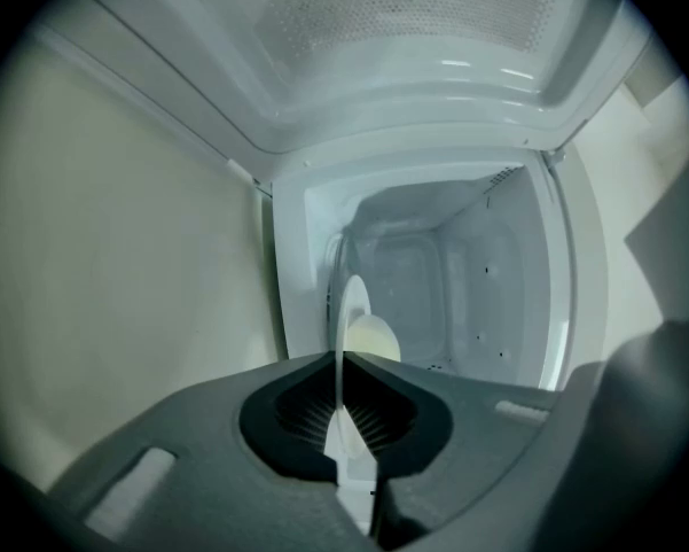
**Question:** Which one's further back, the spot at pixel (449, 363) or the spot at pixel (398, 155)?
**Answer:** I'd go with the spot at pixel (449, 363).

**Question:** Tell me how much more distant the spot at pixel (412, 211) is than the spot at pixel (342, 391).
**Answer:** Approximately 16.2 cm.

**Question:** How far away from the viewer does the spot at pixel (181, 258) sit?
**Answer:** 6.9 cm from the camera.

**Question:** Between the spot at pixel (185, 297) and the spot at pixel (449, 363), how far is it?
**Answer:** Looks like 42.1 cm.

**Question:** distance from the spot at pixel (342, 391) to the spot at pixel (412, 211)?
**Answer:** I get 26.9 cm.

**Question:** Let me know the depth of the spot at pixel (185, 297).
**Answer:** Its depth is about 7.0 cm.

